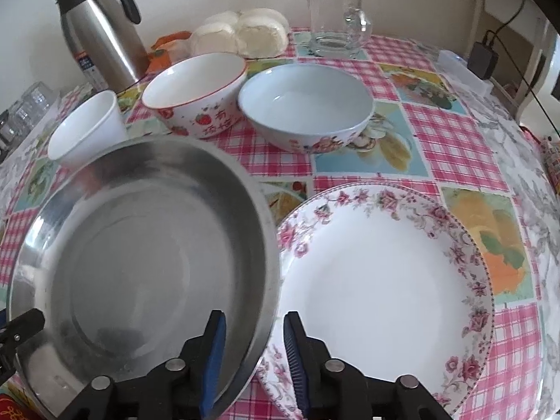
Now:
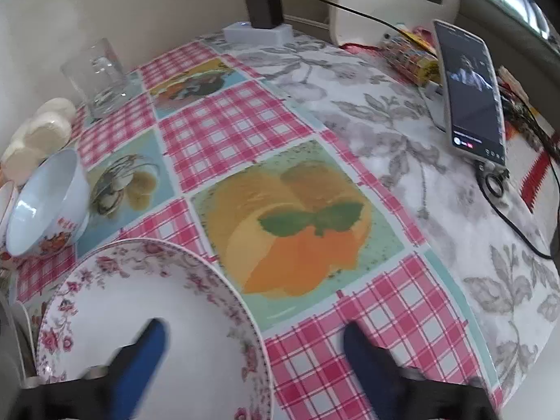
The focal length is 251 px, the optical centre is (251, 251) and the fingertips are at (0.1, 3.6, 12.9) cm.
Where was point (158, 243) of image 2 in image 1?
[447, 212]
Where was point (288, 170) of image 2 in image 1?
[496, 209]
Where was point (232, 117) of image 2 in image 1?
[463, 142]
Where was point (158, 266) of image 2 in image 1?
[430, 227]
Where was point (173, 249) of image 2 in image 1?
[457, 224]
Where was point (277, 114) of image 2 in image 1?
[490, 162]
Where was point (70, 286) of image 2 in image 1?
[341, 197]
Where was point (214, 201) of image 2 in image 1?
[456, 201]
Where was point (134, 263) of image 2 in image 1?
[412, 213]
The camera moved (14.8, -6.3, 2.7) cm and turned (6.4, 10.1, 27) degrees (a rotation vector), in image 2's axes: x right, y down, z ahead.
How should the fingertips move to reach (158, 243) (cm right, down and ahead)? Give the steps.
Same point in image 1: (447, 212)
Lens distortion: too large to triangulate
Depth by eye ≈ 14.2 cm
Right of the camera ≈ -5.6 cm
Down from the camera ≈ -0.5 cm
Offset = (right, down, depth) - fingertips = (-5.6, -0.5, 14.2) - (0.1, 3.6, 12.9) = (-5.7, -4.1, 1.3) cm
Is that point where the fingertips would close? no
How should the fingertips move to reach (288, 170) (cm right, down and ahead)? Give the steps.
Same point in image 1: (496, 209)
Lens distortion: too large to triangulate
Depth by eye ≈ 18.1 cm
Right of the camera ≈ 2.8 cm
Down from the camera ≈ -6.2 cm
Offset = (right, down, depth) - fingertips = (2.8, -6.2, 18.1) - (0.1, 3.6, 12.9) = (2.7, -9.8, 5.2) cm
Is that point where the fingertips would close? no
